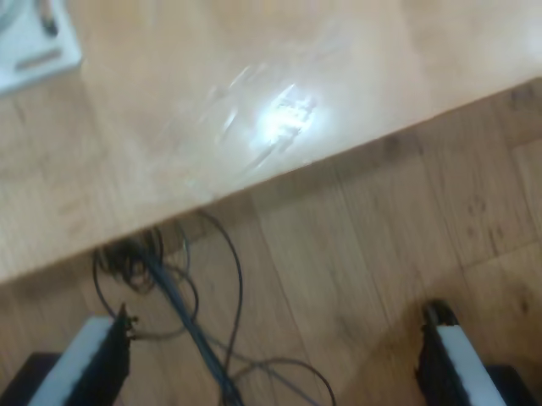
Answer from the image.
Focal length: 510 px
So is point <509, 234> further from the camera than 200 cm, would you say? No
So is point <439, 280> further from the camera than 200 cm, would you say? No
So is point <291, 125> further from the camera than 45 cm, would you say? No
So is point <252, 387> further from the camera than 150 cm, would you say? No
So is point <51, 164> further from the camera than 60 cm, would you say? No
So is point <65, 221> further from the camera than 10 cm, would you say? Yes
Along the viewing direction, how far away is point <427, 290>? 93.2 cm
